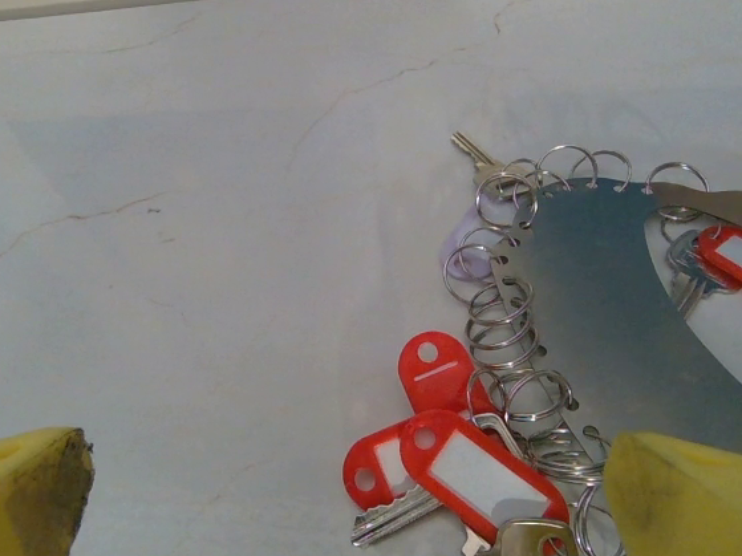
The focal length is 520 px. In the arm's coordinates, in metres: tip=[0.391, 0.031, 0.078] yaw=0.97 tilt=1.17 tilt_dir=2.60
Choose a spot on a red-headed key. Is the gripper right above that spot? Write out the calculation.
Red-headed key: pixel (374, 474)
Going straight down, the gripper lands at: (378, 540)
Offset right in the picture: about 0.001 m
Offset up in the picture: about 0.015 m
Picture right, in the arm's axes = (cos(yaw), sin(yaw)) = (cos(0.97), sin(0.97)) = (0.565, 0.825)
Picture up, in the arm's axes = (-sin(yaw), cos(yaw)) = (-0.825, 0.565)
Move = offset right * picture right + offset up * picture up = 0.001 * (0.565, 0.825) + 0.015 * (-0.825, 0.565) = (-0.012, 0.009) m
Target = tip + move = (0.391, 0.031) + (-0.012, 0.009) = (0.379, 0.040) m
Length of the move = sqrt((-0.012)^2 + 0.009^2) = 0.015 m
Lined up (within 0.02 m)? 0.015 < 0.02, so yes
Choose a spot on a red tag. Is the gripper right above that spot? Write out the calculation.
Red tag: pixel (490, 487)
Going straight down, the gripper lands at: (378, 540)
Offset right in the picture: about 0.031 m
Offset up in the picture: about 0.009 m
Picture right, in the arm's axes = (cos(yaw), sin(yaw)) = (cos(0.97), sin(0.97)) = (0.565, 0.825)
Picture up, in the arm's axes = (-sin(yaw), cos(yaw)) = (-0.825, 0.565)
Move = offset right * picture right + offset up * picture up = 0.031 * (0.565, 0.825) + 0.009 * (-0.825, 0.565) = (0.010, 0.031) m
Target = tip + move = (0.391, 0.031) + (0.010, 0.031) = (0.401, 0.062) m
Length of the move = sqrt(0.010^2 + 0.031^2) = 0.033 m
Lined up (within 0.02 m)? 0.033 >= 0.02, so no
